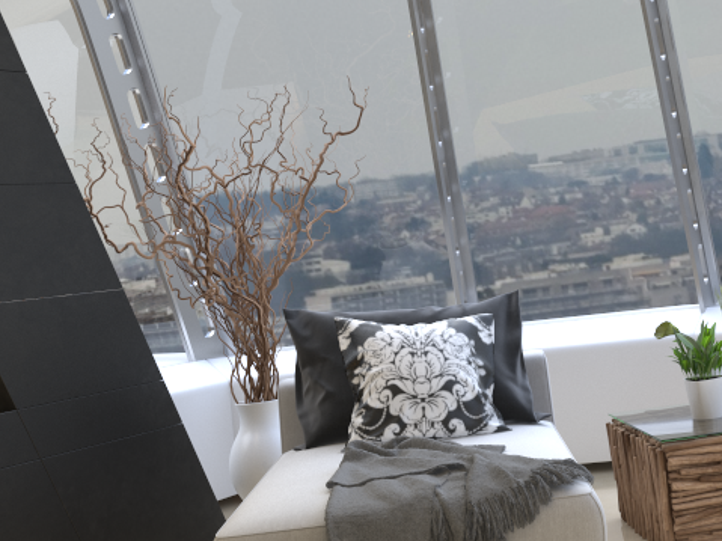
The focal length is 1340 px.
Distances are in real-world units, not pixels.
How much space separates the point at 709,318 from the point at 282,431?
224 cm

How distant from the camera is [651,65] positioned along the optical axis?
21.7 ft

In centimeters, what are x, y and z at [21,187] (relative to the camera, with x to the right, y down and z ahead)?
(-128, -32, 521)

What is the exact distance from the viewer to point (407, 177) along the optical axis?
7064 millimetres

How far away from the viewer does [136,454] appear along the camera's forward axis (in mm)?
5623

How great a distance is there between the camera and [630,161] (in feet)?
22.3

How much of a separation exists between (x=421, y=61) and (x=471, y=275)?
4.09ft

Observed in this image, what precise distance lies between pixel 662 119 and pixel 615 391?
54.9 inches

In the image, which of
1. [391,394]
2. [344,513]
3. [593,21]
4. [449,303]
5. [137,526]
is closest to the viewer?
[344,513]

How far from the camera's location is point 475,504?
154 inches

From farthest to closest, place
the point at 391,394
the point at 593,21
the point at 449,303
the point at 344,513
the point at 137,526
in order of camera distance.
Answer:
the point at 449,303, the point at 593,21, the point at 137,526, the point at 391,394, the point at 344,513

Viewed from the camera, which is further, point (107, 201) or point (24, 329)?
point (107, 201)

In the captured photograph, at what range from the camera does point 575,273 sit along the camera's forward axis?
705cm

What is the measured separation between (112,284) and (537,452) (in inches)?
77.6

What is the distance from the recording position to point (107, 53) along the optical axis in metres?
6.96

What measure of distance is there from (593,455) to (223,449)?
1872 mm

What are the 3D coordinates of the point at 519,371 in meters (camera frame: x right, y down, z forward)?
(0.65, 0.41, 5.51)

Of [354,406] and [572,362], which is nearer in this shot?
[354,406]

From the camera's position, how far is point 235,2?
694 cm

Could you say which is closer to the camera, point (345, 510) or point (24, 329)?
point (345, 510)

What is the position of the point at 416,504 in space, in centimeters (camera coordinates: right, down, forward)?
(16, 67, 393)

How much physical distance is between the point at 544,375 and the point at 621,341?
0.95 meters

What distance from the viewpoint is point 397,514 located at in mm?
3916
